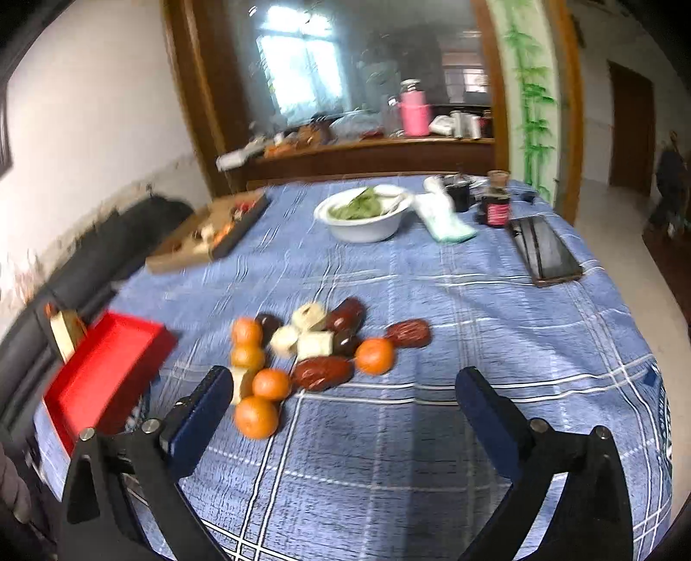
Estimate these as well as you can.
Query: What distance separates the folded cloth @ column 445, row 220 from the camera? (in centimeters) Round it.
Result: It's about 36 cm away.
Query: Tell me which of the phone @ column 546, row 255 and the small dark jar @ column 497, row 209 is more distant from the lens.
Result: The small dark jar, by depth.
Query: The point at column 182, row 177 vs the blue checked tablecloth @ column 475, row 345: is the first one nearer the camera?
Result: nope
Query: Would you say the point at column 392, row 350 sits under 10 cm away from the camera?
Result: nope
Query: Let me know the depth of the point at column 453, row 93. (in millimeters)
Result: Approximately 638 mm.
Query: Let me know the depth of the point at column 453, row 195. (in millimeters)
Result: Maybe 402 mm.
